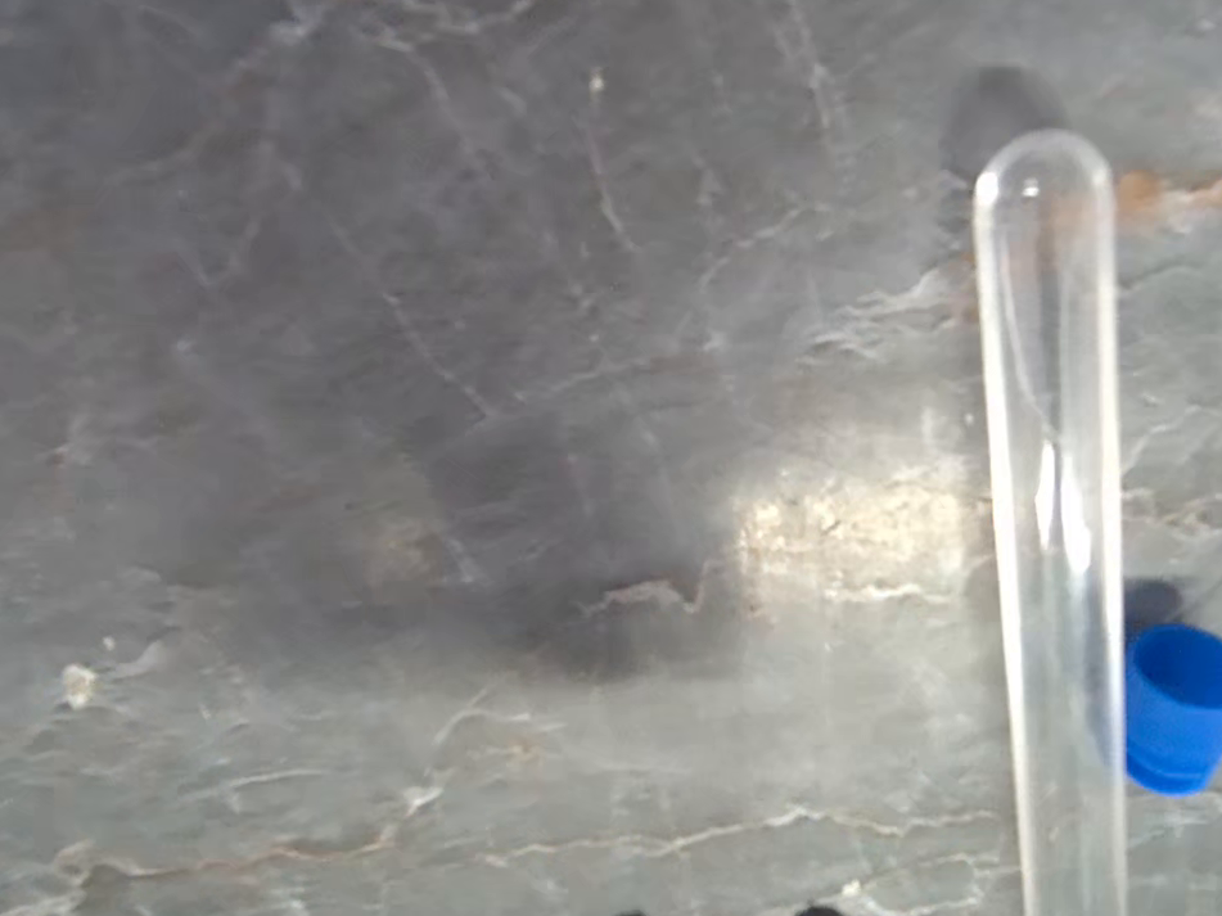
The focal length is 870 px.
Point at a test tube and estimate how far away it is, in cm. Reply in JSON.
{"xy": [1046, 292], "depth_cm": 9.7}
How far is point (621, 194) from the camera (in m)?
0.09
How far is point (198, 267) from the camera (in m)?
0.09
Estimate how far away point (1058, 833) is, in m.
0.13
